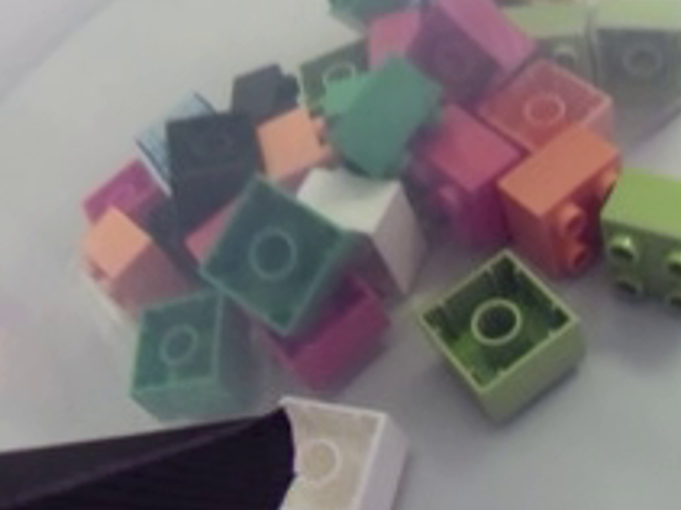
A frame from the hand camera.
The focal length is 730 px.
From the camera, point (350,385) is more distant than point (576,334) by 41 millimetres.
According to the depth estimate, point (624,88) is 207 millimetres from the camera.
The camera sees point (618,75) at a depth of 202 millimetres.
